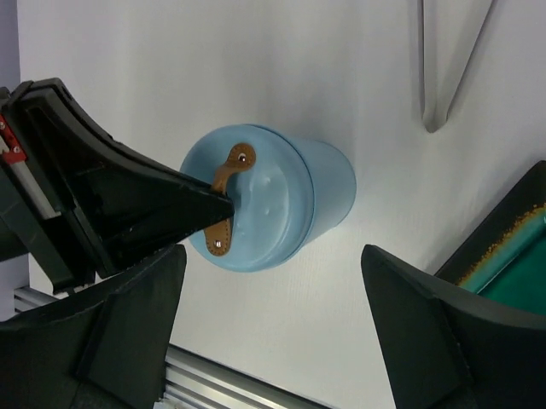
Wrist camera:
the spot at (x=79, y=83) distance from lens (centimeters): 52.8
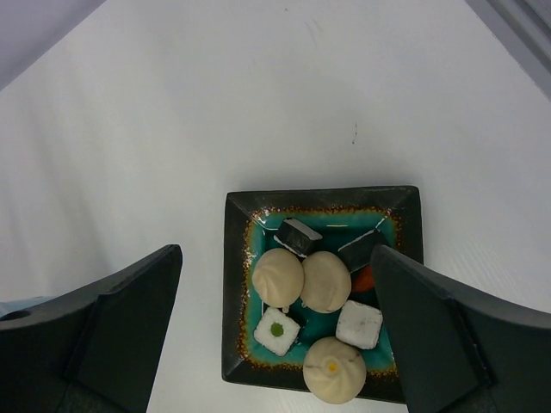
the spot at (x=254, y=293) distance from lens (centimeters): 37.4
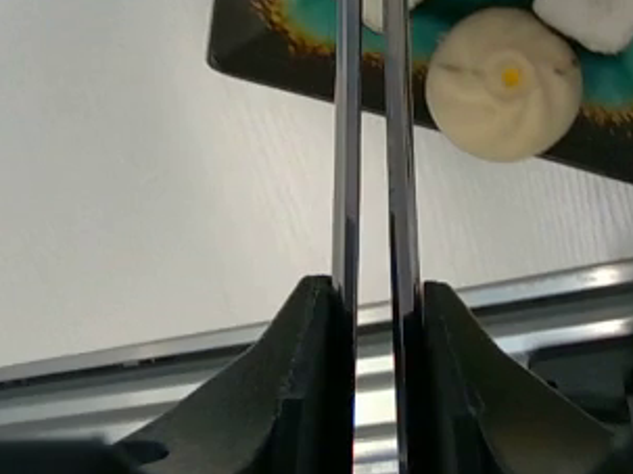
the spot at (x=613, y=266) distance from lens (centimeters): 36.3
